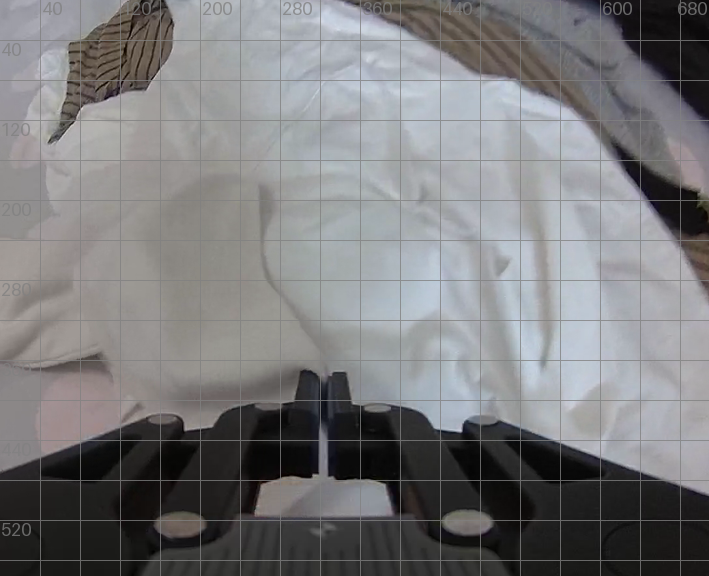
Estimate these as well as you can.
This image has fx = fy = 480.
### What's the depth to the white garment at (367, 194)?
It's roughly 26.9 cm from the lens.

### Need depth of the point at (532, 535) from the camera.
About 5.5 cm.

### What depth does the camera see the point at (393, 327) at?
It's about 24.4 cm away.

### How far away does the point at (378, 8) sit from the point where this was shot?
37.7 cm.

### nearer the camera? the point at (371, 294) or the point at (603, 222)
The point at (371, 294) is the nearer one.

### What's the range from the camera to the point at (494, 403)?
Somewhere near 23.4 cm.

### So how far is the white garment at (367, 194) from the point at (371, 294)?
I'd say 5.9 cm.

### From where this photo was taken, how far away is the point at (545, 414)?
It's 23.2 cm away.

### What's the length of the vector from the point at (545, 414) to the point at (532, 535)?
Just about 19.6 cm.

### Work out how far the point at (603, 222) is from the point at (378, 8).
Straight line: 25.9 cm.

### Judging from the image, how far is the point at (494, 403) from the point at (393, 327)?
6.4 cm or so.

